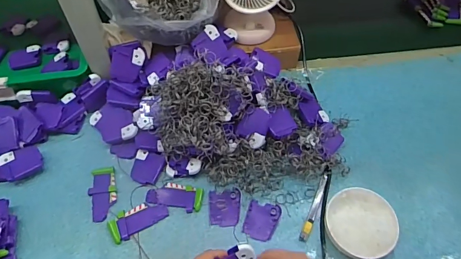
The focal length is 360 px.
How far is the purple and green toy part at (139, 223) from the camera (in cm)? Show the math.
Endpoints: (113, 239), (167, 207)
Actual size ≈ 10.0 cm
Size in the image = √((167 − 113)² + (239 − 207)²) = 63 px
Depth = focal length × actual size ÷ size in the image = 360 × 10.0 ÷ 63 = 57.1 cm
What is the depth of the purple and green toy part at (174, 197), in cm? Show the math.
Endpoints: (146, 192), (201, 205)
Actual size ≈ 9.2 cm
Size in the image = √((201 − 146)² + (205 − 192)²) = 57 px
Depth = focal length × actual size ÷ size in the image = 360 × 9.2 ÷ 57 = 58.1 cm
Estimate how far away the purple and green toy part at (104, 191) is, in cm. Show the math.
Endpoints: (98, 168), (104, 220)
Actual size ≈ 8.6 cm
Size in the image = √((104 − 98)² + (220 − 168)²) = 52 px
Depth = focal length × actual size ÷ size in the image = 360 × 8.6 ÷ 52 = 59.5 cm
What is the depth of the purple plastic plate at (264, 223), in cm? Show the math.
Endpoints: (268, 203), (257, 240)
Actual size ≈ 6.1 cm
Size in the image = √((268 − 257)² + (240 − 203)²) = 39 px
Depth = focal length × actual size ÷ size in the image = 360 × 6.1 ÷ 39 = 56.3 cm
